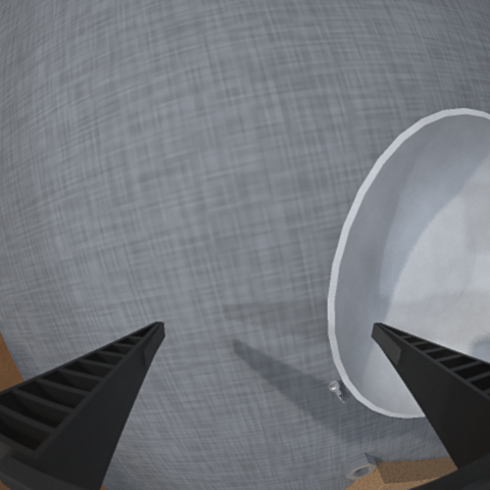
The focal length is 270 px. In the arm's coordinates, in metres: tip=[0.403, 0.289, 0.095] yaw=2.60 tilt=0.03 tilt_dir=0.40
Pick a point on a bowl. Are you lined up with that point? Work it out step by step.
Bowl: at (441, 252)
Where the gripper would land: (268, 308)
Offset right in the picture ~ 0.111 m
Offset up in the picture ~ 0.036 m
Picture right, in the arm's axes = (cos(yaw), sin(yaw)) = (cos(2.60), sin(2.60)) = (-0.857, 0.516)
Picture up, in the arm's axes = (-sin(yaw), cos(yaw)) = (-0.516, -0.857)
Move = offset right * picture right + offset up * picture up = 0.111 * (-0.857, 0.516) + 0.036 * (-0.516, -0.857) = (-0.114, 0.026) m
Goal = tip + move = (0.403, 0.289) + (-0.114, 0.026) = (0.289, 0.315) m
Length of the move = sqrt((-0.114)**2 + 0.026**2) = 0.117 m
Lined up (within 0.02 m)? 0.117 >= 0.02, so no
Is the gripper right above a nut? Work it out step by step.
Nut: at (357, 463)
Where the gripper would land: (268, 308)
Offset right in the picture ~ 0.088 m
Offset up in the picture ~ -0.155 m
Picture right, in the arm's axes = (cos(yaw), sin(yaw)) = (cos(2.60), sin(2.60)) = (-0.857, 0.516)
Picture up, in the arm's axes = (-sin(yaw), cos(yaw)) = (-0.516, -0.857)
Move = offset right * picture right + offset up * picture up = 0.088 * (-0.857, 0.516) + (-0.155) * (-0.516, -0.857) = (0.005, 0.178) m
Goal = tip + move = (0.403, 0.289) + (0.005, 0.178) = (0.408, 0.467) m
Length of the move = sqrt(0.005**2 + 0.178**2) = 0.178 m
Lined up (within 0.02 m)? 0.178 >= 0.02, so no
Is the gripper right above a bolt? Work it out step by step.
Bolt: at (335, 388)
Where the gripper would land: (268, 308)
Offset right in the picture ~ 0.048 m
Offset up in the picture ~ -0.056 m
Picture right, in the arm's axes = (cos(yaw), sin(yaw)) = (cos(2.60), sin(2.60)) = (-0.857, 0.516)
Picture up, in the arm's axes = (-sin(yaw), cos(yaw)) = (-0.516, -0.857)
Move = offset right * picture right + offset up * picture up = 0.048 * (-0.857, 0.516) + (-0.056) * (-0.516, -0.857) = (-0.012, 0.073) m
Goal = tip + move = (0.403, 0.289) + (-0.012, 0.073) = (0.391, 0.362) m
Length of the move = sqrt((-0.012)**2 + 0.073**2) = 0.074 m
Lined up (within 0.02 m)? 0.074 >= 0.02, so no
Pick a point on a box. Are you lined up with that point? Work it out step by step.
Box: at (403, 475)
Where the gripper would land: (268, 308)
Offset right in the picture ~ 0.143 m
Offset up in the picture ~ -0.184 m
Picture right, in the arm's axes = (cos(yaw), sin(yaw)) = (cos(2.60), sin(2.60)) = (-0.857, 0.516)
Picture up, in the arm's axes = (-sin(yaw), cos(yaw)) = (-0.516, -0.857)
Move = offset right * picture right + offset up * picture up = 0.143 * (-0.857, 0.516) + (-0.184) * (-0.516, -0.857) = (-0.028, 0.231) m
Goal = tip + move = (0.403, 0.289) + (-0.028, 0.231) = (0.375, 0.520) m
Length of the move = sqrt((-0.028)**2 + 0.231**2) = 0.233 m
Lined up (within 0.02 m)? 0.233 >= 0.02, so no
